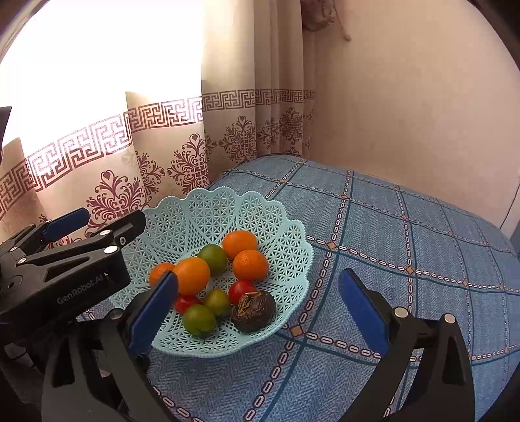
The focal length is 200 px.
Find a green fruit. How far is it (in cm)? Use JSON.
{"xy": [212, 254], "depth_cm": 21.1}
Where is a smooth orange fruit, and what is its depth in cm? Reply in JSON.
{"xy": [192, 271], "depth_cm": 17.4}
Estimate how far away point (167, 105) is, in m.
0.290
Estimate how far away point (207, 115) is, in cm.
46.9
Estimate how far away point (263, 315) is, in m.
0.141
